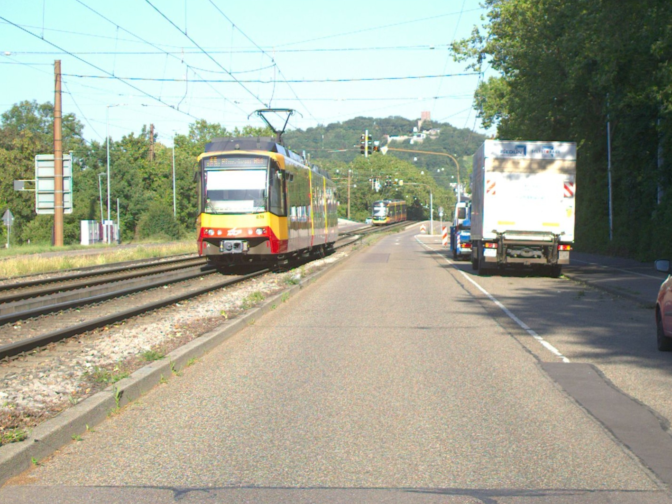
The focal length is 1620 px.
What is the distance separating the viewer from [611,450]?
11.0 meters

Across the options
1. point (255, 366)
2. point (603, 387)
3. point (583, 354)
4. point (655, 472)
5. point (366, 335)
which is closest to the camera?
point (655, 472)

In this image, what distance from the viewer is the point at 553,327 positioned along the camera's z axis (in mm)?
23965

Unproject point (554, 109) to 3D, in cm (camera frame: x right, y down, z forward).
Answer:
(964, -624, 7167)

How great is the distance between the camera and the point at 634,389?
15.2 meters

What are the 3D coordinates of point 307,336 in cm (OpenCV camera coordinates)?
(-37, 109, 2107)

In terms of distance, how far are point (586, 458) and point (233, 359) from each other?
7.70 meters

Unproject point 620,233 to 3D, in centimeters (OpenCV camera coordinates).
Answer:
(1188, -79, 6797)

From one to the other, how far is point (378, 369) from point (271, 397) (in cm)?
294

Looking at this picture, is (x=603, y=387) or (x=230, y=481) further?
(x=603, y=387)

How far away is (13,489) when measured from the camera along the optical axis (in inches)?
356

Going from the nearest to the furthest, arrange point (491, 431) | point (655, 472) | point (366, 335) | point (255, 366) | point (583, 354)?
point (655, 472) < point (491, 431) < point (255, 366) < point (583, 354) < point (366, 335)

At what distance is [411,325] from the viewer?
23839 mm

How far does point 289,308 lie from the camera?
27549mm

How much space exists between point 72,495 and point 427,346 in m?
11.4

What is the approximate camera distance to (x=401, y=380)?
15.6m

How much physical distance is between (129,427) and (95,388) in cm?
214

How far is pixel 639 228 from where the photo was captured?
62.9m

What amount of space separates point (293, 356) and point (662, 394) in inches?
190

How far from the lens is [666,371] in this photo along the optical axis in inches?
670

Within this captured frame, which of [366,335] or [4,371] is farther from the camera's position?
[366,335]

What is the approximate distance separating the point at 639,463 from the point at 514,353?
876 cm

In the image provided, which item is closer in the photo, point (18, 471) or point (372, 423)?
point (18, 471)
